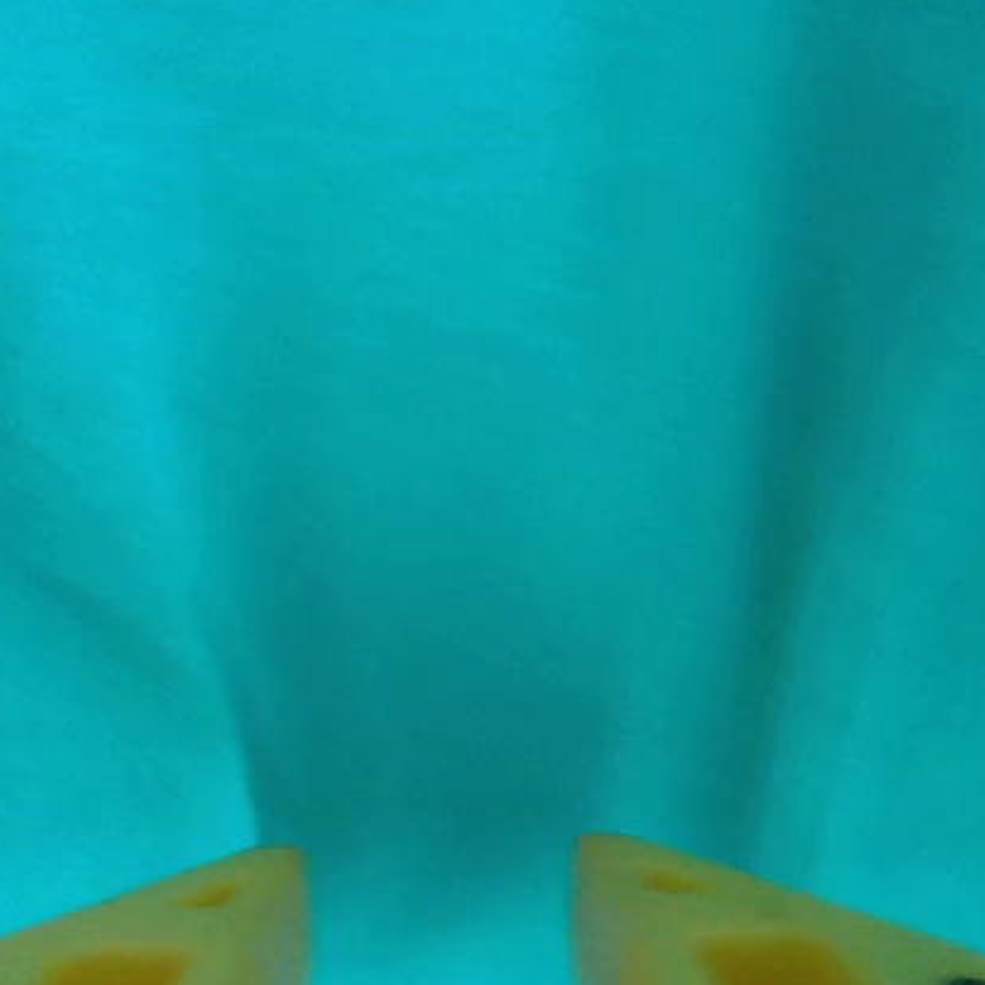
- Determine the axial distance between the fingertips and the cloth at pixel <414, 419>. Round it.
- 0.01m or so.
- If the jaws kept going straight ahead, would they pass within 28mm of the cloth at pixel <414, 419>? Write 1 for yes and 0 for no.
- 0
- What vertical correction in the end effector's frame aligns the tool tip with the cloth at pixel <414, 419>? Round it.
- Move 0.05m up.
